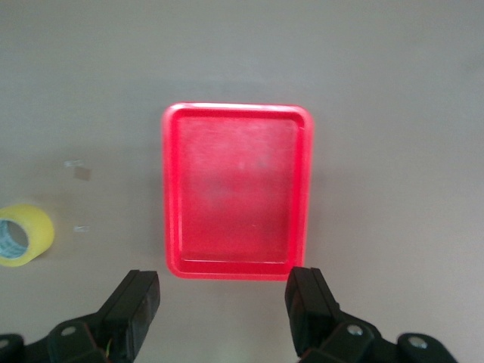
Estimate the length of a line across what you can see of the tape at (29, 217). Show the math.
Real size ≈ 11.0 cm
Edge pixels: (27, 204), (27, 262)
Apparent size = 262 − 204 = 58 px
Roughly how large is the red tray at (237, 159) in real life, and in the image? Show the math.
Real size ≈ 32.7 cm
Edge pixels: (233, 278), (238, 104)
Apparent size = √((238 − 233)² + (278 − 104)²) = 174 px
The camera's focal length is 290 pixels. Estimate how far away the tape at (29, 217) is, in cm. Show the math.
Depth = focal length × real size / apparent size = 290 × 11.0 / 58 = 55.0 cm
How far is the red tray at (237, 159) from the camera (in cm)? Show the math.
Depth = focal length × real size / apparent size = 290 × 32.7 / 174 = 54.5 cm
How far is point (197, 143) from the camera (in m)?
0.545
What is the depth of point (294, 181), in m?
0.557
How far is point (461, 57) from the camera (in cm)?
51.6
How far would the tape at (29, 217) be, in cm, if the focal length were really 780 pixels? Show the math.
Depth = focal length × real size / apparent size = 780 × 11.0 / 58 = 147.9 cm
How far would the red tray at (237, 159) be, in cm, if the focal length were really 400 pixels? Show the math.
Depth = focal length × real size / apparent size = 400 × 32.7 / 174 = 75.2 cm
